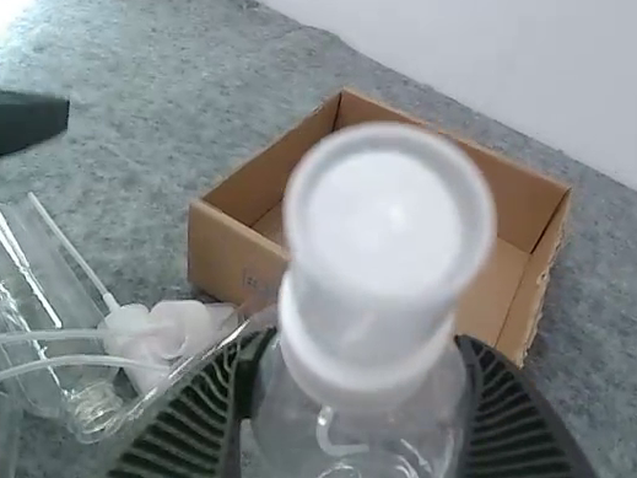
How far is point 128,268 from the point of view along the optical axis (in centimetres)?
31.5

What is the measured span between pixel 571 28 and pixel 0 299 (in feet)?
1.503

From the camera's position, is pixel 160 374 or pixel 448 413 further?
pixel 160 374

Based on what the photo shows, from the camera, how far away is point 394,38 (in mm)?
555

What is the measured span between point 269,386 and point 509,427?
4.5cm

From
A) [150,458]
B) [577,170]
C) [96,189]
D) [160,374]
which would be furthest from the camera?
[577,170]

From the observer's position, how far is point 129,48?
488 mm

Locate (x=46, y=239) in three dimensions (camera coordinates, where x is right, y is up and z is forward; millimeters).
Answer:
(-152, 0, 320)

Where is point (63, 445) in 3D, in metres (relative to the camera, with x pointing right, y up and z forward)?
(-0.107, -0.087, 0.241)

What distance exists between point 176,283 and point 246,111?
0.623 feet

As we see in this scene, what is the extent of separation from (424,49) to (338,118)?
0.608 feet

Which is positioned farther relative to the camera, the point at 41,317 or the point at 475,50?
the point at 475,50

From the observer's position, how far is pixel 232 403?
0.104 m

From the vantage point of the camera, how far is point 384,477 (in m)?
0.101

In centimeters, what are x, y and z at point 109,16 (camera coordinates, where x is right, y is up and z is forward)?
(-19.2, 20.5, 52.2)

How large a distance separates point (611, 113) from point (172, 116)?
0.373m

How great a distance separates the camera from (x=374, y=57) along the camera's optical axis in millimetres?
576

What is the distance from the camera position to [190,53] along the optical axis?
1.633ft

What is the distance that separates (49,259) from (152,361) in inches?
4.12

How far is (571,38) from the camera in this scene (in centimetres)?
46.0

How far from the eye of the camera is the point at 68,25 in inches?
19.68

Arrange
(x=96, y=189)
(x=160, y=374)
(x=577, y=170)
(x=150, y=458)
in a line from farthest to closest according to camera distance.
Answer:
(x=577, y=170)
(x=96, y=189)
(x=160, y=374)
(x=150, y=458)

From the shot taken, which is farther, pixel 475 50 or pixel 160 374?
pixel 475 50
